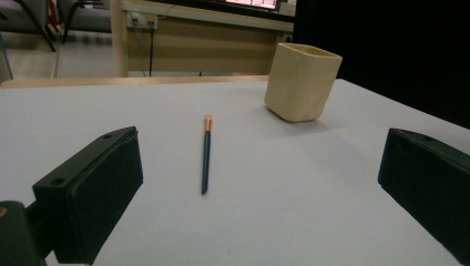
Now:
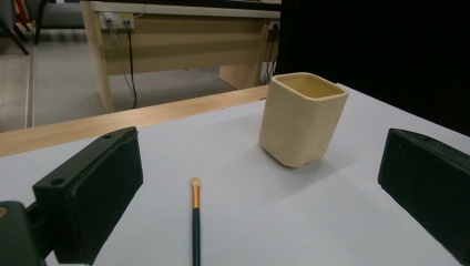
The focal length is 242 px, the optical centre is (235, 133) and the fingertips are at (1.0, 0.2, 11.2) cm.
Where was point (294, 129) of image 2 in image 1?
[294, 83]
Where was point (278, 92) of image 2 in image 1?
[283, 52]
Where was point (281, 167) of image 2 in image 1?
[281, 121]
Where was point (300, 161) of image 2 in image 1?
[298, 116]
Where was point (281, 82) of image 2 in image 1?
[286, 45]
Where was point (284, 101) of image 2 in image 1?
[287, 59]
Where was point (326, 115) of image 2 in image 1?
[321, 73]
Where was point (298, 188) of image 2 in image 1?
[296, 135]
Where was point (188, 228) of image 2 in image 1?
[200, 143]
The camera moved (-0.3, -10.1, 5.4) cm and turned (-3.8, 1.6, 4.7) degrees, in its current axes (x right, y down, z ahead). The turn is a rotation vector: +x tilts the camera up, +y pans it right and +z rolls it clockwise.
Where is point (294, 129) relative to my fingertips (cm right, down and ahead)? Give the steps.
Match in image 1: (294, 83)
Lens distortion: small
Without the rotation = (294, 83) rotated by (3.8, -1.6, -4.7) degrees = (283, 62)
Shift in y = 62 - 129 = -67 px
Pixels from centre = 62 - 133 = -71 px
Depth = (focal length × move down - pixels from centre × move ahead) / shift = (242 × (-10.1) - (-71) × 5.4) / (-67) = (-2444.2 - (-383.4)) / (-67) = -2060.8 / (-67) = 30.8 cm
Right of the camera = (x - centre x) × depth / focal length = (294 - 235) × 30.8 / 242 = 7.5 cm
Down from the camera = (y - centre y) × depth / focal length = (129 - 133) × 30.8 / 242 = -0.5 cm
Offset = (right, down, depth) - fingertips = (7.5, -0.5, 30.8) - (1.0, 0.2, 11.2) = (6.5, -0.7, 19.6) cm
Between the fingers? no
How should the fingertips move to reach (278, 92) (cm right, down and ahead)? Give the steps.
Match in image 1: (283, 52)
Lens distortion: small
Without the rotation = (283, 52) rotated by (3.8, -1.6, -4.7) degrees = (270, 31)
Shift in y = 31 - 92 = -61 px
Pixels from centre = 31 - 133 = -102 px
Depth = (focal length × move down - pixels from centre × move ahead) / shift = (242 × (-10.1) - (-102) × 5.4) / (-61) = (-2444.2 - (-550.8)) / (-61) = -1893.4 / (-61) = 31.0 cm
Right of the camera = (x - centre x) × depth / focal length = (278 - 235) × 31.0 / 242 = 5.5 cm
Down from the camera = (y - centre y) × depth / focal length = (92 - 133) × 31.0 / 242 = -5.3 cm
Offset = (right, down, depth) - fingertips = (5.5, -5.3, 31.0) - (1.0, 0.2, 11.2) = (4.5, -5.5, 19.8) cm
Between the fingers? no
